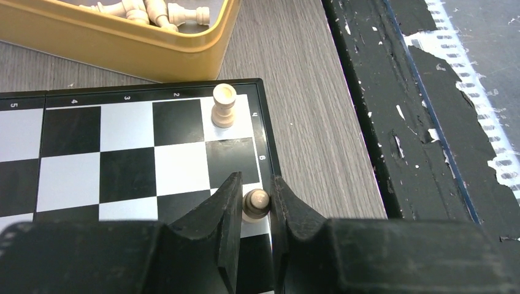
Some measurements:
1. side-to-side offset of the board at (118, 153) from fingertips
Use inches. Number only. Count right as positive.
-3.3
